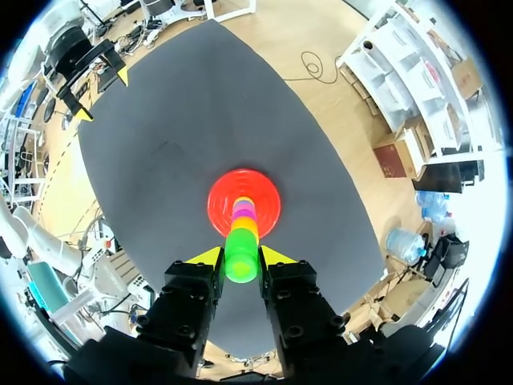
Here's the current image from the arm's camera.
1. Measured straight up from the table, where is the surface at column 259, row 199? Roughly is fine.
19 mm
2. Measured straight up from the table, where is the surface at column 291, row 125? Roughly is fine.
0 mm
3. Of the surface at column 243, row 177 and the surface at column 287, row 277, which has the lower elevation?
the surface at column 243, row 177
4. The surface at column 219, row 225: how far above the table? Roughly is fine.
17 mm
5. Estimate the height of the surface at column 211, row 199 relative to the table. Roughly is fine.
17 mm
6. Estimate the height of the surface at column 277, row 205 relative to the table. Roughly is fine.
19 mm
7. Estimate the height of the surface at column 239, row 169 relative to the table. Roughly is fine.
18 mm
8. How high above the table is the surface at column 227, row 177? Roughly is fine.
19 mm
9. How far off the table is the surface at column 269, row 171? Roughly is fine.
0 mm
